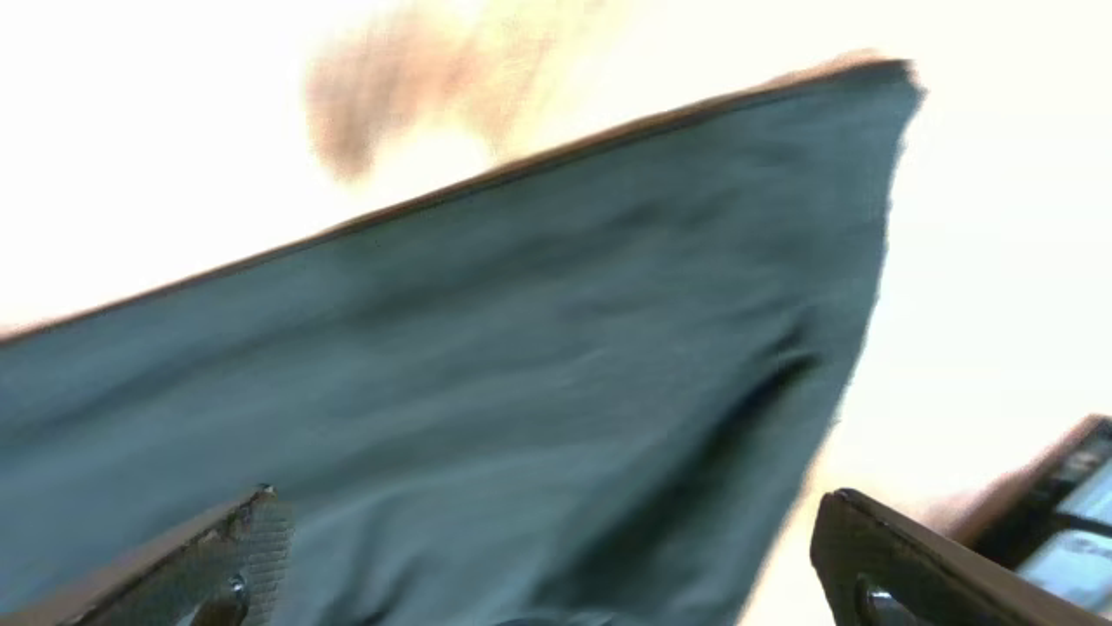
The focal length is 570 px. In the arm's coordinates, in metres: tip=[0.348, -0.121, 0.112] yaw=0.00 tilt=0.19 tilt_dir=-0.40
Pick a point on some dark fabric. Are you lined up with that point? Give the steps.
Dark fabric: pixel (523, 374)
Spot straight below the gripper: (494, 249)
Offset right in the image ≈ 0.009 m
Offset up in the image ≈ -0.054 m
Image right, in the arm's axes = (cos(yaw), sin(yaw)) = (cos(0.00), sin(0.00)) = (1.000, 0.000)
Image up, in the arm's axes = (-sin(yaw), cos(yaw)) = (0.000, 1.000)
Move = offset right · image right + offset up · image up = 0.009 · (1.000, 0.000) + (-0.054) · (0.000, 1.000) = (0.009, -0.054) m
New position = tip + move = (0.348, -0.121) + (0.009, -0.054) = (0.357, -0.175) m
Length of the move = √(0.009² + (-0.054)²) = 0.055 m
Lined up (within 0.02 m)? 0.055 ≥ 0.02, so no
